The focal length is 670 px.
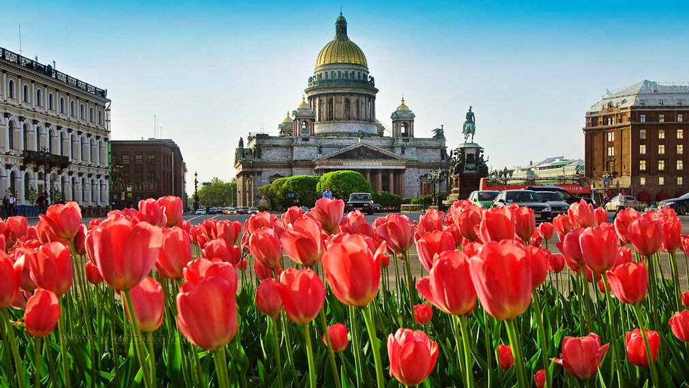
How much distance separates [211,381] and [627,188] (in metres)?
81.3

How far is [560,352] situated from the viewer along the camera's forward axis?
274 centimetres

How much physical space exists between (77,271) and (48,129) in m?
49.2

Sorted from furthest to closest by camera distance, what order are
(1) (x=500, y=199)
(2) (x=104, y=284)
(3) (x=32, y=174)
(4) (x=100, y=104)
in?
(4) (x=100, y=104) → (3) (x=32, y=174) → (1) (x=500, y=199) → (2) (x=104, y=284)

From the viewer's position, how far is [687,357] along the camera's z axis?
2.49 meters

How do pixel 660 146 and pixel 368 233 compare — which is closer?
pixel 368 233

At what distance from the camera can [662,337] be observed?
253 cm

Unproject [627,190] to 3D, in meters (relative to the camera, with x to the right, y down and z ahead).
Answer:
(32.22, -0.35, 75.94)

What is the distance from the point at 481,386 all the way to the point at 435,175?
52731mm

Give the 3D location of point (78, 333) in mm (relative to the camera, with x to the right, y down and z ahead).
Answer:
(-1139, 594, 2850)

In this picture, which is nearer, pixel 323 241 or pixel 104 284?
pixel 323 241

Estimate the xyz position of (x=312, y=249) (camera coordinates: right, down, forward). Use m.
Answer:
(-0.09, 0.15, 1.82)

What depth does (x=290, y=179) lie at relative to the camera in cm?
7244

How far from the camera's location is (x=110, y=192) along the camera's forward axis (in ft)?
251

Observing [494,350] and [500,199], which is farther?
[500,199]

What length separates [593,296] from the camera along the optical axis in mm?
5379

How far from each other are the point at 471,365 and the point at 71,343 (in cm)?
141

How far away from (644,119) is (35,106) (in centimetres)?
6555

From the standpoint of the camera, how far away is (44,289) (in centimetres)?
170

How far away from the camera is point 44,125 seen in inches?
1857

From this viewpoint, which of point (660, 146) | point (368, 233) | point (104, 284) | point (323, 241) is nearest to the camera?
point (323, 241)

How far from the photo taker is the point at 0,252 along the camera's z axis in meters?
1.60

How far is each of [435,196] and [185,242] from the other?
65.1m
